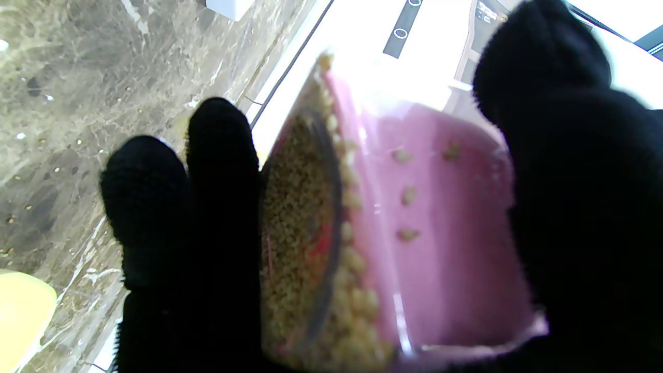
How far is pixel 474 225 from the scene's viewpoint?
65 mm

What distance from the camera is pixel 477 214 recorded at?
0.217ft

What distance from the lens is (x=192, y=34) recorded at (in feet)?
0.819

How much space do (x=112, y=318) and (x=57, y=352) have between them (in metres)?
0.100

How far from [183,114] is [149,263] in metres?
0.268

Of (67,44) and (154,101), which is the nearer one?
(67,44)

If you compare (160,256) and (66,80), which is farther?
(66,80)

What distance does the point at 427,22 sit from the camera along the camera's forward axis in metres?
0.670

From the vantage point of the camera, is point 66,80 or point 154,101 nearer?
point 66,80

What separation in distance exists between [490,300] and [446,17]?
81.0 centimetres

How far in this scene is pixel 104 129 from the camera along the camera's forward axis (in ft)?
0.649

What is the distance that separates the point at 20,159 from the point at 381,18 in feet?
2.289

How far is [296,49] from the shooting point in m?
0.622

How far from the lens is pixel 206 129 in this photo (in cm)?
9.3

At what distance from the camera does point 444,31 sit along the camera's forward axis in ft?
2.190

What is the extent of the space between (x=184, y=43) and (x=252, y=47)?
183 millimetres

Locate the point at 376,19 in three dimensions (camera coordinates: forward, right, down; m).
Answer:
(0.655, 0.126, -0.385)

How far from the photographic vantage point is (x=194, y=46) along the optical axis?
10.26 inches

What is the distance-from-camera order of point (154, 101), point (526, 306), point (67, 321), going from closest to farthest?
1. point (526, 306)
2. point (154, 101)
3. point (67, 321)

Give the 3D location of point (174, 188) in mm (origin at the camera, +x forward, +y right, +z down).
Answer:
(69, -36, 1)

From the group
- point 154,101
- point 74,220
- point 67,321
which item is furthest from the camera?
point 67,321

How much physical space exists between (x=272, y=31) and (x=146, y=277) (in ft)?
1.552

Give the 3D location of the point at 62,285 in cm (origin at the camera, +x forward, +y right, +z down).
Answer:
(23.6, -22.0, 8.5)
